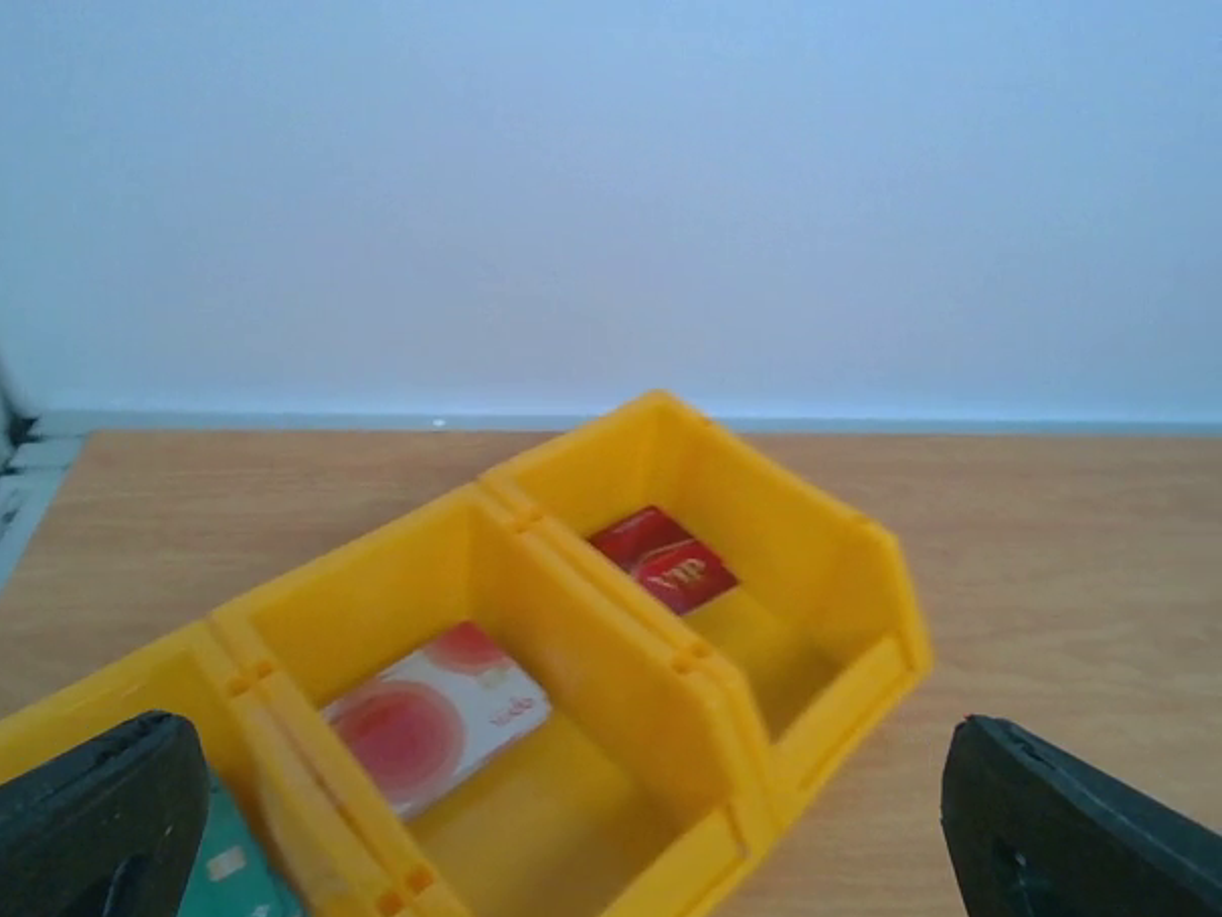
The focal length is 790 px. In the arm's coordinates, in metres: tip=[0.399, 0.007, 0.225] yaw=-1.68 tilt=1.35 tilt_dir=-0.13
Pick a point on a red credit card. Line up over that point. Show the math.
Red credit card: at (648, 545)
Spot straight below the gripper: below the picture
Offset right in the picture: about 0.052 m
Offset up in the picture: about 0.238 m
Picture right, in the arm's axes = (cos(yaw), sin(yaw)) = (cos(-1.68), sin(-1.68)) = (-0.109, -0.994)
Picture up, in the arm's axes = (-sin(yaw), cos(yaw)) = (0.994, -0.109)
Move = offset right * picture right + offset up * picture up = 0.052 * (-0.109, -0.994) + 0.238 * (0.994, -0.109) = (0.231, -0.078) m
New position = tip + move = (0.399, 0.007) + (0.231, -0.078) = (0.630, -0.071) m
Distance to move = sqrt(0.231^2 + (-0.078)^2) = 0.244 m
Lined up before moving (within 0.02 m)? 0.244 >= 0.02, so no
